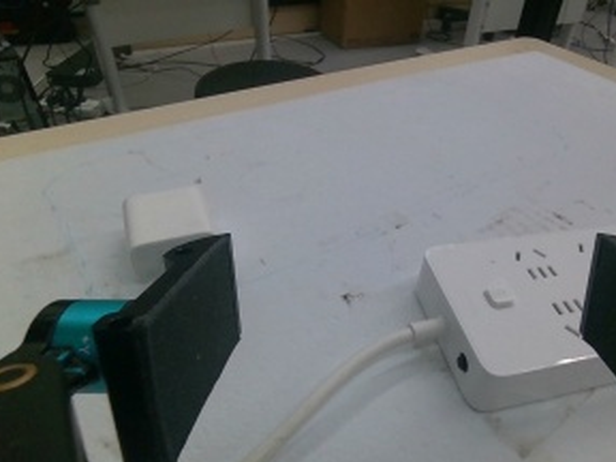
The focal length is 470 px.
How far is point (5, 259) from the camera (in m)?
0.263
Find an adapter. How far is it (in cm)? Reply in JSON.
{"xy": [167, 221], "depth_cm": 25.9}
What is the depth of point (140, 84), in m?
1.947
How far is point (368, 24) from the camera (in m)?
2.519
